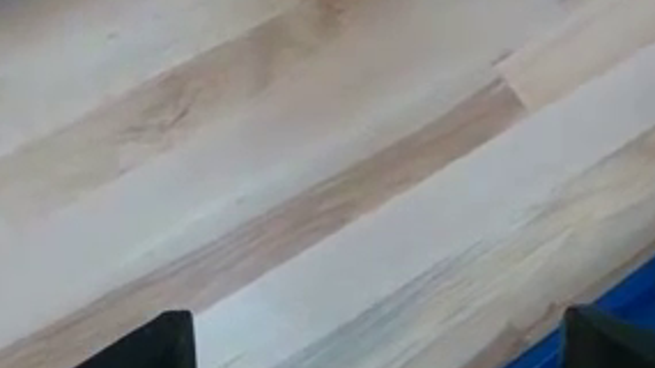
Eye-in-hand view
depth from camera for the point at (221, 93)
Round it.
Answer: 43 centimeters
Please tell me the depth of the point at (614, 166) as seen from the camera. Round it.
Answer: 44 centimeters
how far apart the point at (651, 136) and the point at (419, 313)
Round it.
Answer: 18 centimeters
So how far is the point at (384, 171) from the point at (221, 93)? Round it.
Answer: 10 centimeters
I'd like the distance from the camera to the point at (384, 171). Round it.
Answer: 42 centimeters
